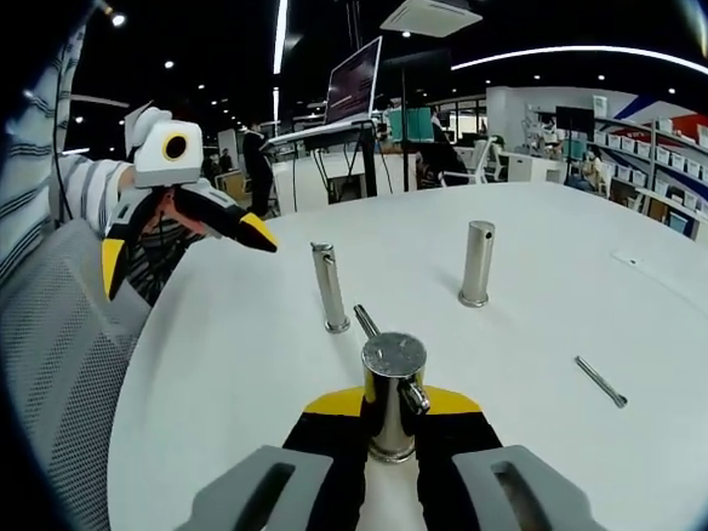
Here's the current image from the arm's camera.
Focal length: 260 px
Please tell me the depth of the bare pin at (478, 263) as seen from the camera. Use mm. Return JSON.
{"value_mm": 170}
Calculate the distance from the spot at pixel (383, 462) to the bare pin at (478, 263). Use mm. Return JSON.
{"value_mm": 144}
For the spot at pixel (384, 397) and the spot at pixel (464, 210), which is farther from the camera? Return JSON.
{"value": "spot at pixel (464, 210)"}
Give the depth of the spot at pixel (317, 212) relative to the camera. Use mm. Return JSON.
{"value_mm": 483}
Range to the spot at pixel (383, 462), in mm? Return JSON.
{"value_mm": 91}
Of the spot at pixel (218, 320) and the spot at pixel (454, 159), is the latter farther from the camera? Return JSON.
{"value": true}
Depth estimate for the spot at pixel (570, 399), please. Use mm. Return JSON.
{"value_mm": 90}
